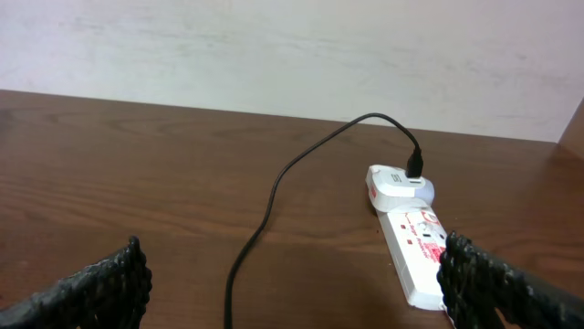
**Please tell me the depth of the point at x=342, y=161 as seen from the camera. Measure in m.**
0.473 m.

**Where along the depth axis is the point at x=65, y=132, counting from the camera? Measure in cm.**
49.0 cm.

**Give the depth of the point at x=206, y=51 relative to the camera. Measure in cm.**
55.2 cm.

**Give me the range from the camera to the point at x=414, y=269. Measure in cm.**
27.7 cm.

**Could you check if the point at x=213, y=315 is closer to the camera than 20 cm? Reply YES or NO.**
NO.

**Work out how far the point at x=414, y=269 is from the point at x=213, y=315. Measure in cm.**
18.6 cm.

